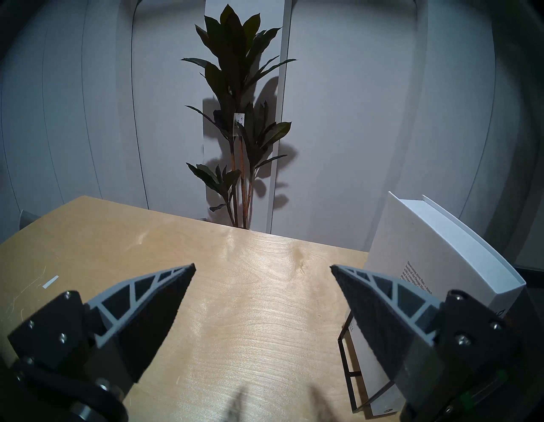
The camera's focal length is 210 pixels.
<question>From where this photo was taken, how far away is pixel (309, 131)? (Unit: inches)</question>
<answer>The camera is 54.8 in from pixel (309, 131).</answer>
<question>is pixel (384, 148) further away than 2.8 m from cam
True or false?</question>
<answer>False</answer>
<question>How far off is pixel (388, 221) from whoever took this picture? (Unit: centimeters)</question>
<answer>It's 21.8 cm away.</answer>
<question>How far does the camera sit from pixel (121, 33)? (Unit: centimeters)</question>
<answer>About 123.0 cm from the camera.</answer>
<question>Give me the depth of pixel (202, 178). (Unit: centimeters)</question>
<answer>123.4 cm from the camera.</answer>
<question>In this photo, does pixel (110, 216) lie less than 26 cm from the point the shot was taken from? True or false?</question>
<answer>False</answer>
